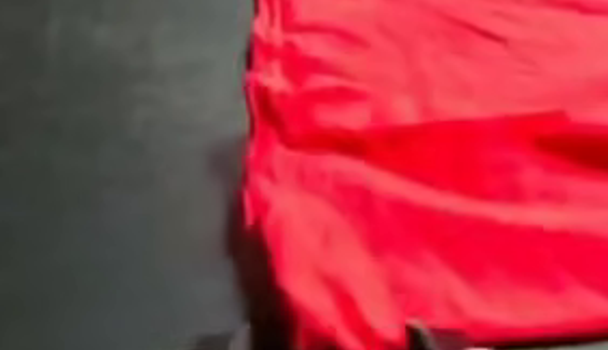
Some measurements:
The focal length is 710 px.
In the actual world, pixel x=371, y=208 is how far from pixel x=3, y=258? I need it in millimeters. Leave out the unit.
144
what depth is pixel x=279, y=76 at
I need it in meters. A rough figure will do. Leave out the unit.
0.35
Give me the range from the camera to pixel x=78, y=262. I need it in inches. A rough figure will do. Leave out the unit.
11
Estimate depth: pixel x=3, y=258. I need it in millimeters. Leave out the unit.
271
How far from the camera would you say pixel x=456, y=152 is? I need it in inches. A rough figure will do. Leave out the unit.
12
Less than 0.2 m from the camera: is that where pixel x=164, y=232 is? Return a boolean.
False
